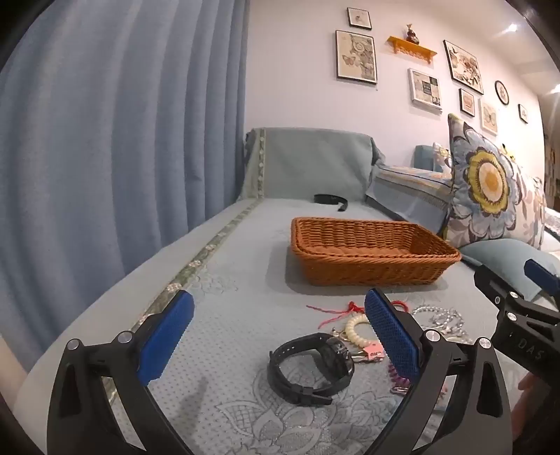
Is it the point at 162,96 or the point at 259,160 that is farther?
the point at 259,160

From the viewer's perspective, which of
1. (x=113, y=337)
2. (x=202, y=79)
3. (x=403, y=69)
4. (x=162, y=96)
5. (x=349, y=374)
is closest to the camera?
(x=349, y=374)

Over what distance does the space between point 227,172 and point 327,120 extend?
29.91 inches

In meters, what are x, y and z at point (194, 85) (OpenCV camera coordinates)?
(-0.326, -0.559, 0.635)

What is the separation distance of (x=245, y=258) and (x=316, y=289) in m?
0.159

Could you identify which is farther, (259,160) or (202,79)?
(259,160)

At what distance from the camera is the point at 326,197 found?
3.709ft

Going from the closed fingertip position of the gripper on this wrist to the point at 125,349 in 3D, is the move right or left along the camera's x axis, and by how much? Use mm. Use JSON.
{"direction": "left", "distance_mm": 54}

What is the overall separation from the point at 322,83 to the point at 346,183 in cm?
74.9

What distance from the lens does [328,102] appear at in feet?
4.111

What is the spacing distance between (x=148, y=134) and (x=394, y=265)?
1.986 ft

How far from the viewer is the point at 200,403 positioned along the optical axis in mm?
126

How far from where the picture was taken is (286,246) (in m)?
0.461

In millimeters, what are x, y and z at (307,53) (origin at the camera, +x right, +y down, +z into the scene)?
(200, -1278, 1142)

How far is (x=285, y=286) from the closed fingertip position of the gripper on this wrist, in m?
0.186

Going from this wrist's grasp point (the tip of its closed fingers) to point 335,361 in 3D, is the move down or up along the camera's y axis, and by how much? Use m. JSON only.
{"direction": "down", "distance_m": 0.073}

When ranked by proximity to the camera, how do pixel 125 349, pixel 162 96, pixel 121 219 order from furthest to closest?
1. pixel 162 96
2. pixel 121 219
3. pixel 125 349

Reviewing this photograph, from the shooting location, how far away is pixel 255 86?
1.255m

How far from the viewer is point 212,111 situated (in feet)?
2.639

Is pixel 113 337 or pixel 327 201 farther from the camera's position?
pixel 327 201

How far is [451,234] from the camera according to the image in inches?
17.25

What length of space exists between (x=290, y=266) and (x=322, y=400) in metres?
0.261

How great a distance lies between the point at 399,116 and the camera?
1228 mm

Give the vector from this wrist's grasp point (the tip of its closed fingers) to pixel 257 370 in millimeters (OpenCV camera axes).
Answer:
(-21, 94, 38)

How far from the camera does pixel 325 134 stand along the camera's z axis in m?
1.203

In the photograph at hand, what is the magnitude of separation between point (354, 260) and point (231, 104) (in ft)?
3.938

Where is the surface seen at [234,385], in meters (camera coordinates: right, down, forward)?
(-0.040, 0.134, 0.150)
